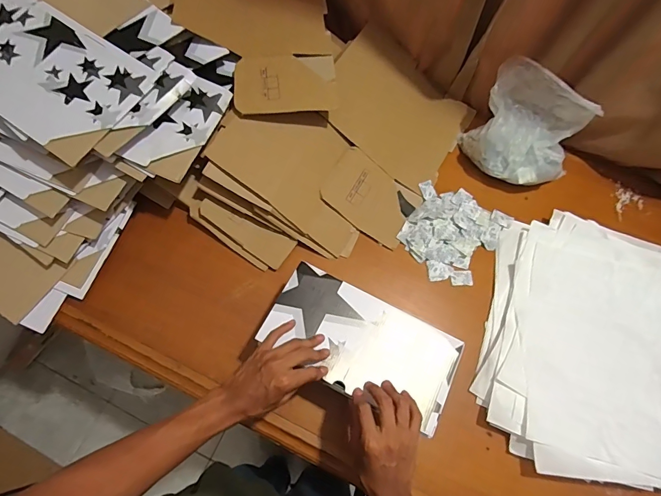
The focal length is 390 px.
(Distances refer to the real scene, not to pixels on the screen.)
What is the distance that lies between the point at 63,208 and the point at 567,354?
35.16 inches

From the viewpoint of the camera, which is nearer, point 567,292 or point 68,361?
point 567,292

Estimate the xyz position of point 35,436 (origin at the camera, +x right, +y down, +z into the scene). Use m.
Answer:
(-1.015, 0.646, 1.302)

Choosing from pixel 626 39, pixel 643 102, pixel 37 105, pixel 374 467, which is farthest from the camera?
pixel 643 102

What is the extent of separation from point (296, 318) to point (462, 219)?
0.400 metres

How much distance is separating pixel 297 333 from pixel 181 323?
0.775 ft

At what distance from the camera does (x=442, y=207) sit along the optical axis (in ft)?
2.616

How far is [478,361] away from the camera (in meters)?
0.703

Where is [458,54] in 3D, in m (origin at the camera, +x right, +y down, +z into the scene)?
(0.245, -0.374, 0.775)

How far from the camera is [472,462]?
66.1 centimetres

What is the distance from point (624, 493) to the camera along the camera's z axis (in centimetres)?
63.8

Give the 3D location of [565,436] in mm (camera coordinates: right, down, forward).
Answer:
(358, 289, 624)

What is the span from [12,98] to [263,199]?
43.3 cm

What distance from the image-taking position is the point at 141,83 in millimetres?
626

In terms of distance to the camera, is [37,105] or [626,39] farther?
[626,39]

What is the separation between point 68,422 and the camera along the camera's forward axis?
1313 mm

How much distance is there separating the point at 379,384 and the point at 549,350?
32.1 centimetres

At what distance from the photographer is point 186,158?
644mm

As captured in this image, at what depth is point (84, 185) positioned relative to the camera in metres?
0.653

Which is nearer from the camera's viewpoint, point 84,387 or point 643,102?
point 643,102

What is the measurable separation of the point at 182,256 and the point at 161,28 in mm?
408

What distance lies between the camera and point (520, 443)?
63.7cm

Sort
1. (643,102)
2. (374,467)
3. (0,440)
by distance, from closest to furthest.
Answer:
(374,467), (643,102), (0,440)
